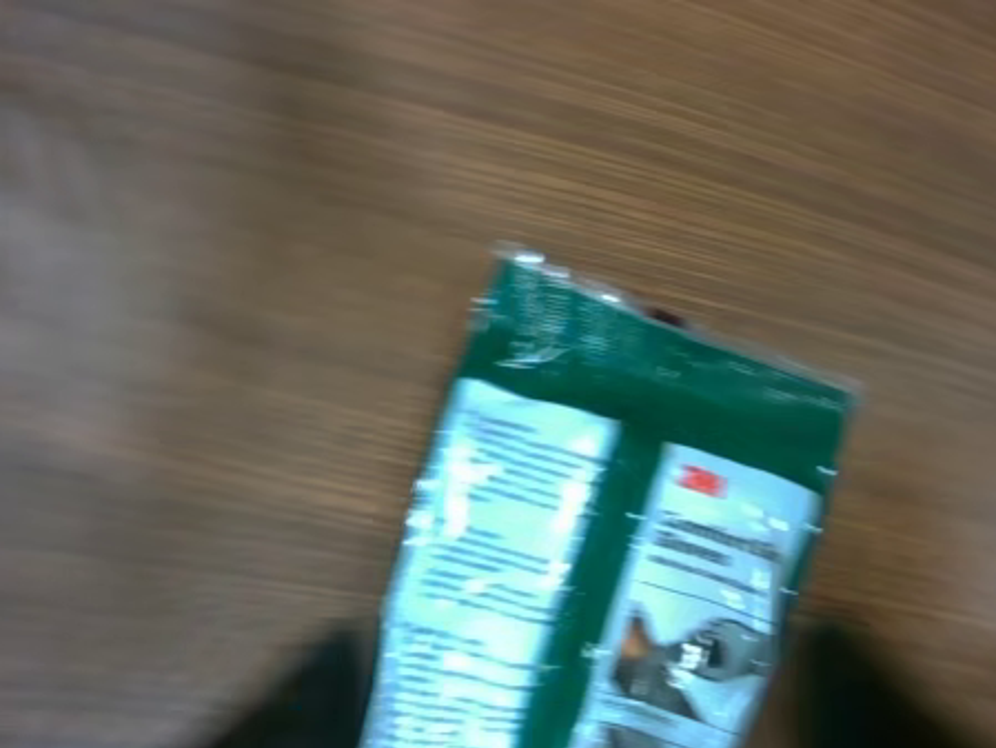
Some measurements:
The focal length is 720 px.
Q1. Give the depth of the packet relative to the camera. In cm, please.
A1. 23.4 cm.

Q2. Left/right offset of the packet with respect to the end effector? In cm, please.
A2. Right 1.2 cm.

